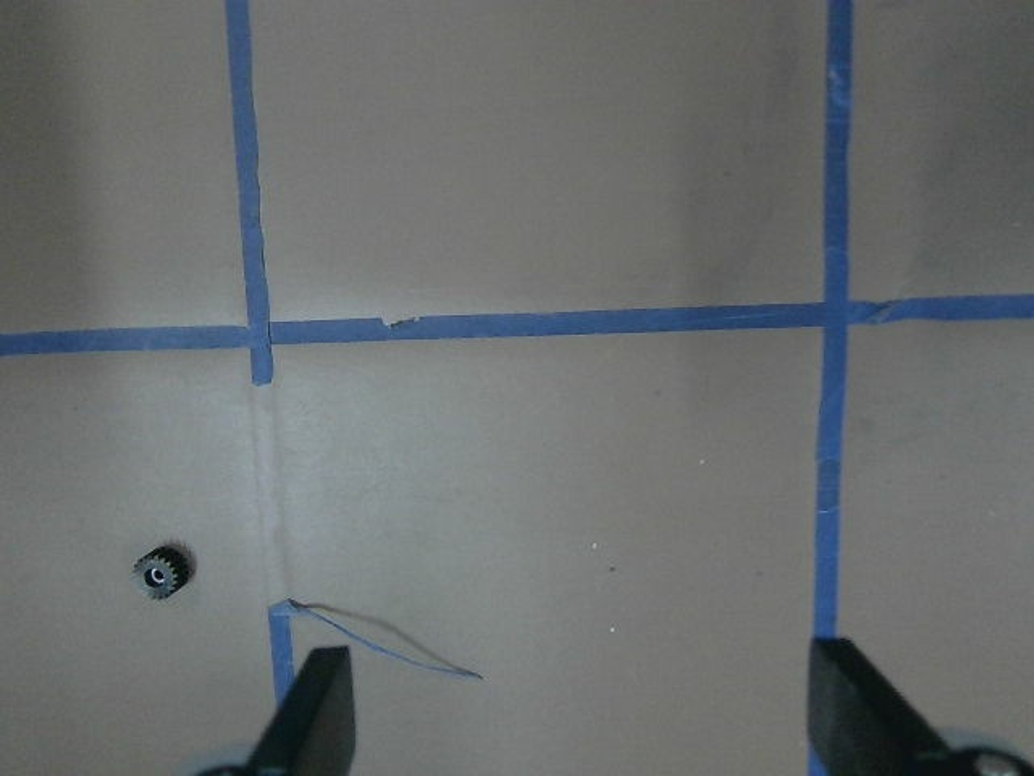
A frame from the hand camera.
What gripper opening do I need for the small dark toothed bearing gear, in centimetres? 2.4
Let me know the depth of the small dark toothed bearing gear. In centimetres, please. 34.0
